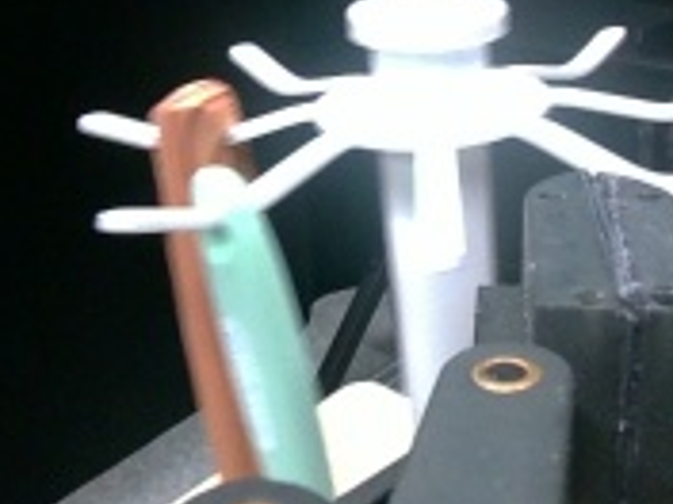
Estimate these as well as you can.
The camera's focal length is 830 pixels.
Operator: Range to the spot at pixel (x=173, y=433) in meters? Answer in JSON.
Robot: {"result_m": 1.67}
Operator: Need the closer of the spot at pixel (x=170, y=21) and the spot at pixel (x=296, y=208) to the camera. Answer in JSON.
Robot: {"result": "spot at pixel (x=170, y=21)"}
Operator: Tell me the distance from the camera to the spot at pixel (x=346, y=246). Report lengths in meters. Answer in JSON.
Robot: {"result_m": 1.88}
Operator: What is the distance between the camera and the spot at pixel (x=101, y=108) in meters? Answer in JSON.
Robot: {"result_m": 1.38}
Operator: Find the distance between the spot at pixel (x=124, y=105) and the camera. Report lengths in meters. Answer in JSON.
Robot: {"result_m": 1.40}
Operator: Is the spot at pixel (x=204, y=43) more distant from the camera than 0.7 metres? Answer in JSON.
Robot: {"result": true}
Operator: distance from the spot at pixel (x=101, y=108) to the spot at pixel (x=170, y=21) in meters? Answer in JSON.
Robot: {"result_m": 0.18}
